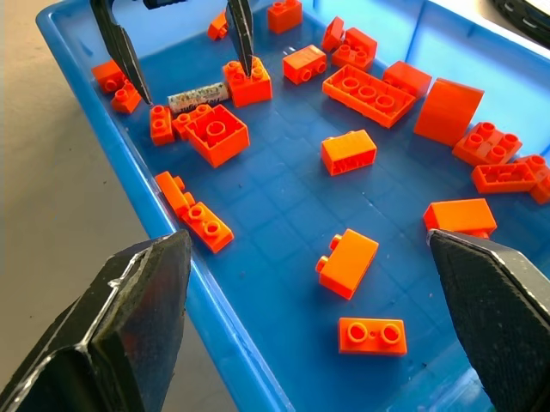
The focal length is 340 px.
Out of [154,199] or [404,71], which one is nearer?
[154,199]

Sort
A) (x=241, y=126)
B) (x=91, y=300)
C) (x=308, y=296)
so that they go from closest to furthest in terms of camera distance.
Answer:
1. (x=91, y=300)
2. (x=308, y=296)
3. (x=241, y=126)

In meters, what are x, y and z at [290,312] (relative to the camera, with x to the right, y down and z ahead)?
(0.011, 0.053, 0.173)

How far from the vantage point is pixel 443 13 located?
0.215 metres

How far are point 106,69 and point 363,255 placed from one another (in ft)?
0.796

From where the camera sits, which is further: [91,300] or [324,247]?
[324,247]

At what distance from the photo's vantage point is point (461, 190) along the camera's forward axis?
8.11 inches

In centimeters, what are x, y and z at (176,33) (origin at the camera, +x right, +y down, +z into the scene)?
(-8.2, -15.3, 29.8)

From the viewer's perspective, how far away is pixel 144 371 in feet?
0.212

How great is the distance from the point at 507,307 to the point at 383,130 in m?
0.191

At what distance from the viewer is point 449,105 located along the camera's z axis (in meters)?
0.209

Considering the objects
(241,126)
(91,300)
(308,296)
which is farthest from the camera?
(241,126)

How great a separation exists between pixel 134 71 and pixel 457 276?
0.219 m

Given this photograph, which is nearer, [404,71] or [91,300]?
[91,300]

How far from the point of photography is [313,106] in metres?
0.256

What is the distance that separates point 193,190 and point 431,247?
0.158 meters

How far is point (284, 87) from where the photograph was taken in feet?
0.881

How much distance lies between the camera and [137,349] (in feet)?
0.206

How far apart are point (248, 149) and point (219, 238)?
74 millimetres

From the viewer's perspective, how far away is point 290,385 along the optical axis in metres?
0.154

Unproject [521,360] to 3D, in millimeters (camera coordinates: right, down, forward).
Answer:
(46, 28, 62)

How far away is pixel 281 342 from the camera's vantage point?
165mm

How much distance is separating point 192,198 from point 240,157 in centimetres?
4.7
